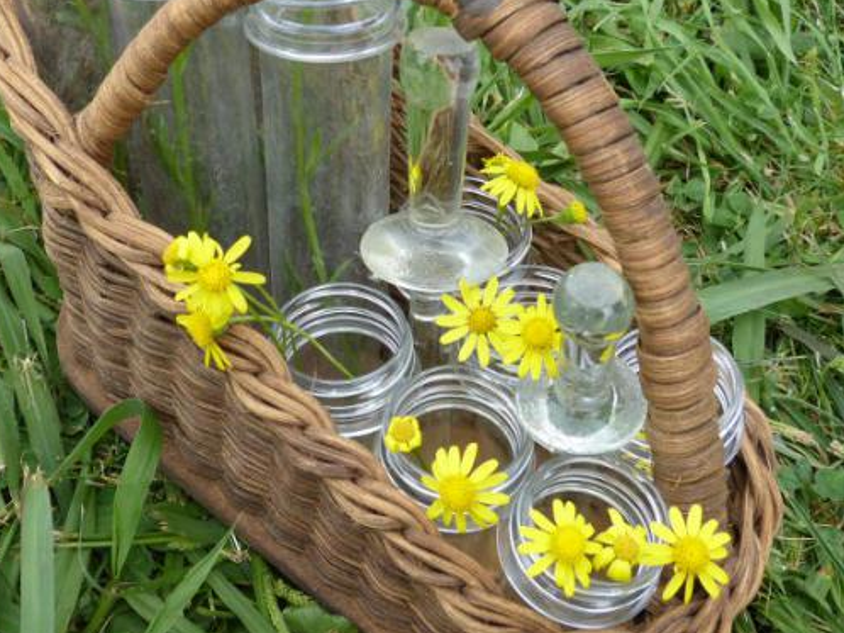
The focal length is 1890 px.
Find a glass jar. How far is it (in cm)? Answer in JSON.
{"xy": [202, 78], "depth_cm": 67.7}
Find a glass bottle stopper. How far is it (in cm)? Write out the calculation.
Pixel: (592, 374)
Endpoints: (580, 453), (599, 263)
Span in pixels = sqrt((599 - 580)^2 + (453 - 263)^2) = 191 px
Actual span ≈ 6.1 cm
Distance from the camera = focal length * actual span / span in pixels = 1890 * 6.1 / 191 = 60.4 cm
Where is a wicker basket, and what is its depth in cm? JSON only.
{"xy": [282, 426], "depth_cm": 60.2}
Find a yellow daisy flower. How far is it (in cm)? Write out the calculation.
Pixel: (690, 552)
Endpoints: (671, 508), (714, 598)
Span in pixels = sqrt((714 - 671)^2 + (598 - 508)^2) = 100 px
Actual span ≈ 3.0 cm
Distance from the camera = focal length * actual span / span in pixels = 1890 * 3.0 / 100 = 56.7 cm
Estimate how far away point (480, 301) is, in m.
0.620
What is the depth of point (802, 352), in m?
0.827
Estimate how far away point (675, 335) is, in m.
0.550
